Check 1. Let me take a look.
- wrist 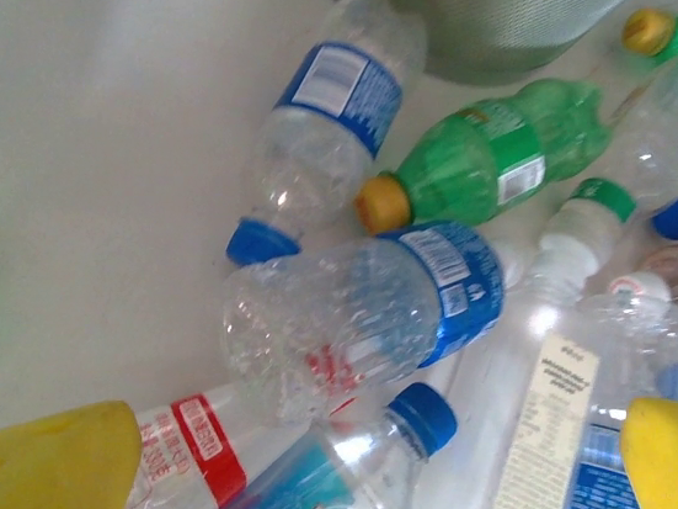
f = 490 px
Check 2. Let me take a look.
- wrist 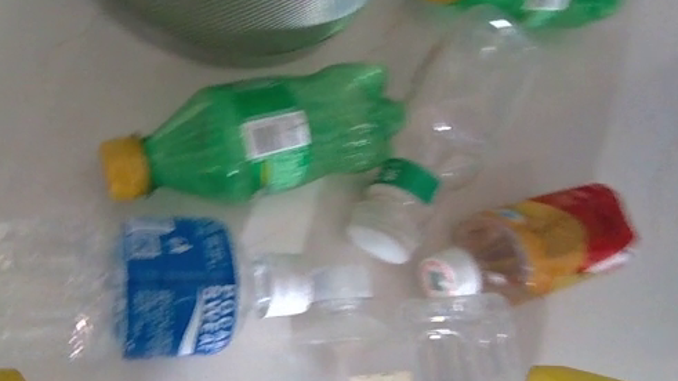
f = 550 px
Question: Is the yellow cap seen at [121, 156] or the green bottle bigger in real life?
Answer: The green bottle

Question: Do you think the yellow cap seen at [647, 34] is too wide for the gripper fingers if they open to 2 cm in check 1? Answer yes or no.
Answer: Yes

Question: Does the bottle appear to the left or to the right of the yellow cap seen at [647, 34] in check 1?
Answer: Left

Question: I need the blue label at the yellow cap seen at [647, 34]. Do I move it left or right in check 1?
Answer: Right

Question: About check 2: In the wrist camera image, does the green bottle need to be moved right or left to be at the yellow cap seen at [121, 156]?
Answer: Left

